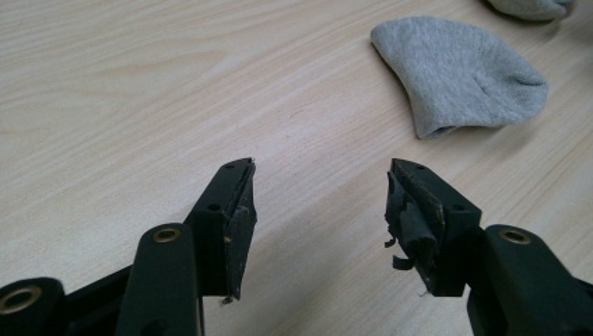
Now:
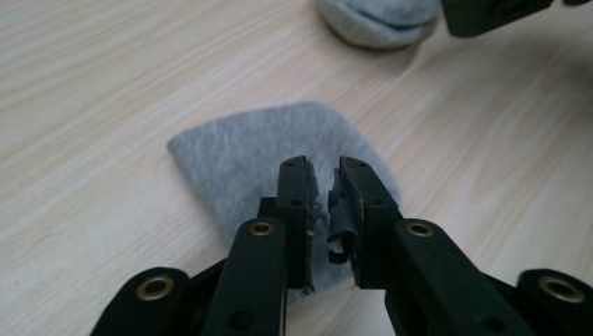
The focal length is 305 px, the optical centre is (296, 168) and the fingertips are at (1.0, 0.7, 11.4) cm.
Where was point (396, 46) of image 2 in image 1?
[543, 19]
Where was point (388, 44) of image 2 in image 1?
[542, 13]
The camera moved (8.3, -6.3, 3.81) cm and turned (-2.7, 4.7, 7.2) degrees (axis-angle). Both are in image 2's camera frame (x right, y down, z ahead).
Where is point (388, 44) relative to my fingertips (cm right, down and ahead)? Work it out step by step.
In image 1: (542, 13)
Lens distortion: small
Without the rotation = (542, 13) rotated by (2.7, -4.7, -7.2) degrees = (488, -23)
Shift in x = 488 − 388 = 100 px
Pixels from centre = 488 − 296 = 192 px
Depth = (focal length × move right − pixels from centre × move ahead) ÷ shift = (305 × 8.3 − 192 × 3.81) ÷ 100 = (2531.5 − 731.52) ÷ 100 = 1799.98 ÷ 100 = 18.0 cm
Right of the camera = (x − centre x) × depth ÷ focal length = (388 − 296) × 18.0 ÷ 305 = 5.4 cm
Down from the camera = (y − centre y) × depth ÷ focal length = (44 − 168) × 18.0 ÷ 305 = -7.3 cm
Offset = (right, down, depth) − fingertips = (5.4, -7.3, 18.0) − (1.0, 0.7, 11.4) = (4.4, -8.0, 6.6) cm
Would the fingertips close on that exact spot? no
